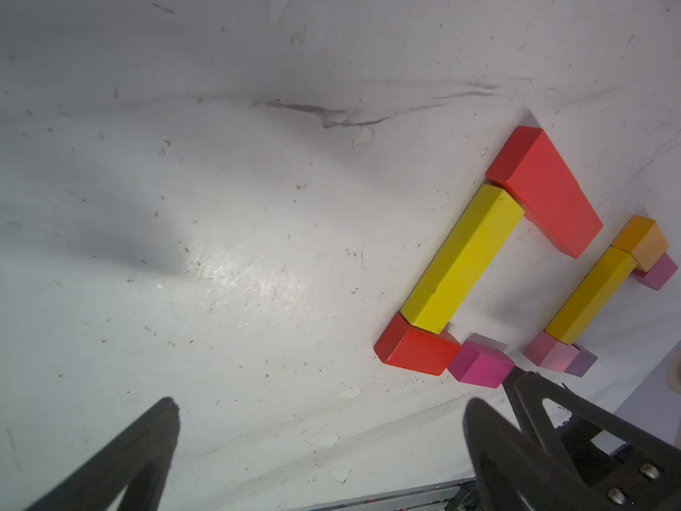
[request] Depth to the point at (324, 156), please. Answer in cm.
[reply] 12.7 centimeters
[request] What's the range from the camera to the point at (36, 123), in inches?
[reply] 3.3 inches
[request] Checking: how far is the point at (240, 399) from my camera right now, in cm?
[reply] 16.8 centimeters
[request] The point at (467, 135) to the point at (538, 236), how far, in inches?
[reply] 4.4 inches
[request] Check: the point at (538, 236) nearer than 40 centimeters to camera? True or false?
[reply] true
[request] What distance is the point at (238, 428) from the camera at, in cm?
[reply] 17.9 centimeters
